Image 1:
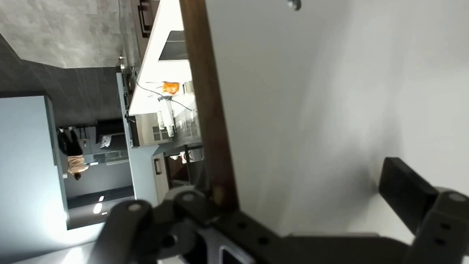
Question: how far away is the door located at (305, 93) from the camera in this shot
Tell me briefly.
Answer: The depth at the door located at (305, 93) is 14 centimeters.

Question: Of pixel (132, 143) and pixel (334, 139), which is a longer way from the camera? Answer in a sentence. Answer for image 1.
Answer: Of the two, pixel (132, 143) and pixel (334, 139), the farther is pixel (132, 143).

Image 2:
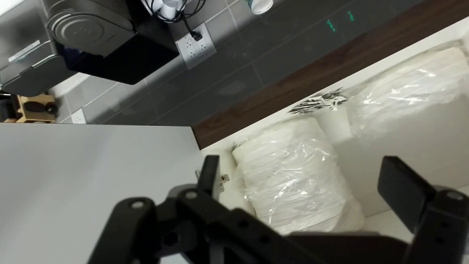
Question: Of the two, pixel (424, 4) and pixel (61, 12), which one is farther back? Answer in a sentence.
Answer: Given pixel (424, 4) and pixel (61, 12), the farther one from the lens is pixel (61, 12).

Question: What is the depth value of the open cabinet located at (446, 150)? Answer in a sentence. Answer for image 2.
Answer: The open cabinet located at (446, 150) lies at roughly 63 centimeters from the camera.

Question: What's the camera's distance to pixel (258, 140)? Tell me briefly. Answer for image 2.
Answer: The z-distance from the camera to pixel (258, 140) is 67 centimeters.

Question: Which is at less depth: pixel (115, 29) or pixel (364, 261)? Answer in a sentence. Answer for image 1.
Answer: For pixel (115, 29) versus pixel (364, 261), closer to the camera is pixel (364, 261).

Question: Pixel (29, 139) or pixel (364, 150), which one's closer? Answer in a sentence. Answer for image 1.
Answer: Of pixel (364, 150) and pixel (29, 139), the shallower in depth is pixel (364, 150).

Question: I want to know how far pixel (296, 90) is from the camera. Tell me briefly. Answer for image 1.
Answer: The camera is separated from pixel (296, 90) by 14 centimeters.

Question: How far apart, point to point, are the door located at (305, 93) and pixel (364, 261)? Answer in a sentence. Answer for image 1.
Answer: As the crow flies, the door located at (305, 93) to pixel (364, 261) is 8 centimeters.

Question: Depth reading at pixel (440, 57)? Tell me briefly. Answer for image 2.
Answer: The camera is separated from pixel (440, 57) by 54 centimeters.

